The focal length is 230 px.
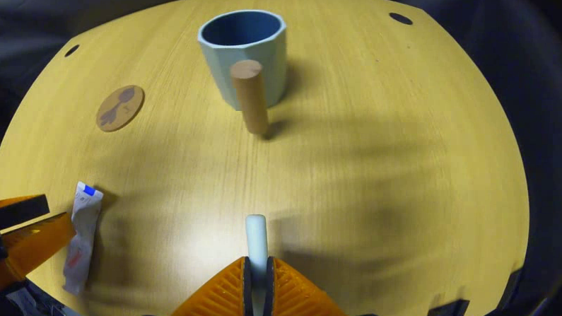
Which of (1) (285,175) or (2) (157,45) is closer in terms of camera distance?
(1) (285,175)

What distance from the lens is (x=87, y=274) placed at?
0.15 metres

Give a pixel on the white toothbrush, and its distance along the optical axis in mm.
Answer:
(256, 238), 132 mm

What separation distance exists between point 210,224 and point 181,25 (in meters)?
0.43

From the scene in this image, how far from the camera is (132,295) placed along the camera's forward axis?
160mm

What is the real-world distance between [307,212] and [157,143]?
0.615 ft

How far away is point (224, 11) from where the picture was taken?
0.37 m

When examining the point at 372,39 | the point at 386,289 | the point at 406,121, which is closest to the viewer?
the point at 386,289

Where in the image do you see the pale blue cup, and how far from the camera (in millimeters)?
(244, 51), 165 millimeters

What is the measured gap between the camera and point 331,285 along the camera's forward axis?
0.569 ft

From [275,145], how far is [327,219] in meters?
0.10

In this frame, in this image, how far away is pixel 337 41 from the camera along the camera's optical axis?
30.7cm

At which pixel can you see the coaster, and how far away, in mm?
(120, 108), 258 mm

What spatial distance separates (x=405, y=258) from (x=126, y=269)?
291 millimetres

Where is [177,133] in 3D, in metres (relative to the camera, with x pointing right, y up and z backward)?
(-0.119, 0.034, -0.242)

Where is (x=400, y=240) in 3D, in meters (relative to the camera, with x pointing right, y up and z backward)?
(0.121, -0.089, -0.189)

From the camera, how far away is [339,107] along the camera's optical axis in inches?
9.91

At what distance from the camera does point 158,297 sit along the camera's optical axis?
0.16m

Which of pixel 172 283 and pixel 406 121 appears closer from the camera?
pixel 172 283

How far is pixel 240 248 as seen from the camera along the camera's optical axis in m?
0.19

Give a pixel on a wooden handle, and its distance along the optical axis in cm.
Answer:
(251, 95), 16.1 cm
